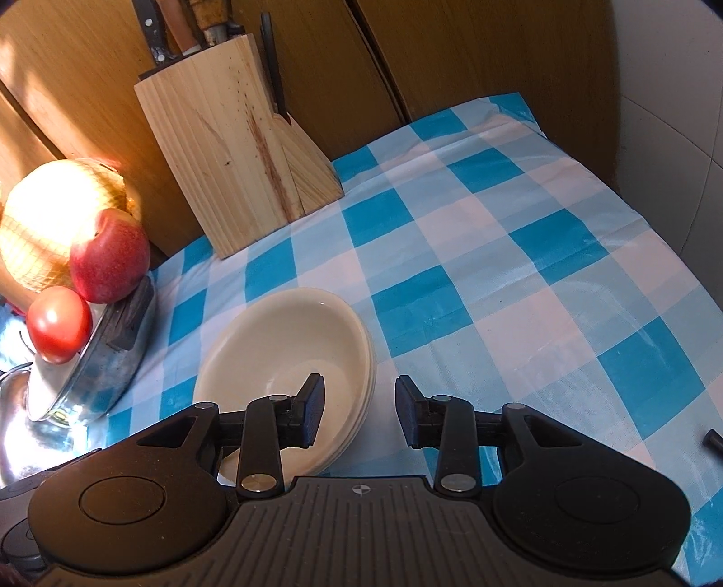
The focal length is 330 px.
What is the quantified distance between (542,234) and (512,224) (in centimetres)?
2.6

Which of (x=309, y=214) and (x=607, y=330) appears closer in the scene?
(x=607, y=330)

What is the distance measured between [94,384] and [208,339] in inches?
5.35

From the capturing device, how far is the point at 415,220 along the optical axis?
27.4 centimetres

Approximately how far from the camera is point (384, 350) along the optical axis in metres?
0.216

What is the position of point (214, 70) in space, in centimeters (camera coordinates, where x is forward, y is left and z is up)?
(21.3, 12.1, 19.7)

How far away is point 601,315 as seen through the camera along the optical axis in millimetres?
166

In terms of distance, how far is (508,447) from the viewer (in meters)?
0.076

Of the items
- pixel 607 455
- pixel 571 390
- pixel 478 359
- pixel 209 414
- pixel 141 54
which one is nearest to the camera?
pixel 607 455

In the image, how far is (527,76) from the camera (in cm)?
32.3

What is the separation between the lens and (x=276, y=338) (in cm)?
18.6

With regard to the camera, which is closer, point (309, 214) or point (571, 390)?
point (571, 390)

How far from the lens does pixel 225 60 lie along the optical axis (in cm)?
20.9

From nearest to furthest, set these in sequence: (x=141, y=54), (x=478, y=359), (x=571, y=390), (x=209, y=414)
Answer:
(x=209, y=414) < (x=571, y=390) < (x=478, y=359) < (x=141, y=54)

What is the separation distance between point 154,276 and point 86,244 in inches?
8.79

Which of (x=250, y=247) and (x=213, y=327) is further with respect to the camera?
(x=250, y=247)

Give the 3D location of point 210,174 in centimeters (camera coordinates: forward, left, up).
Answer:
(28.5, 14.3, 12.5)

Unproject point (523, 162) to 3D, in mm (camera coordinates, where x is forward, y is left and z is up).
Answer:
(265, -151, 131)

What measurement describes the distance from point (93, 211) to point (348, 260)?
266 mm

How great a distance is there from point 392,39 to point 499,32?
0.447ft

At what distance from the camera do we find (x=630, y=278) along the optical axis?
16.7 centimetres

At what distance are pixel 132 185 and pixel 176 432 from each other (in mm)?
395

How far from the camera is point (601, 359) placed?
153mm
